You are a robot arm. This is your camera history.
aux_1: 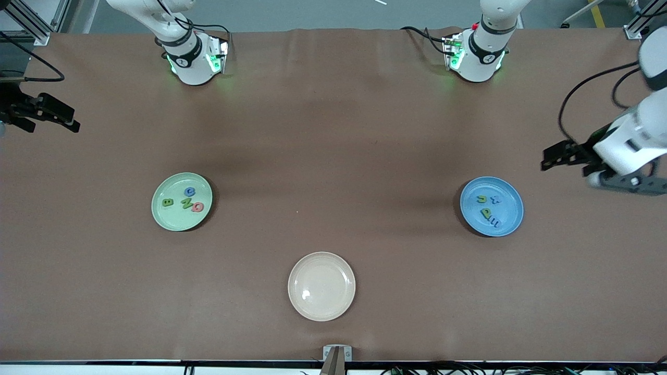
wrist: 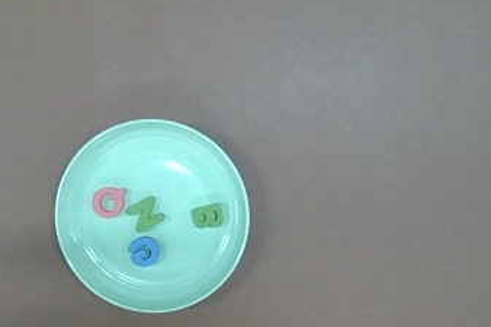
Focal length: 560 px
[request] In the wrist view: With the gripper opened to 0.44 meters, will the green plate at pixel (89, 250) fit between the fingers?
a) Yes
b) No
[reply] a
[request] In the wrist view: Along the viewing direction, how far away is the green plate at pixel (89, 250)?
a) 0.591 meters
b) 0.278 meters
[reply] a
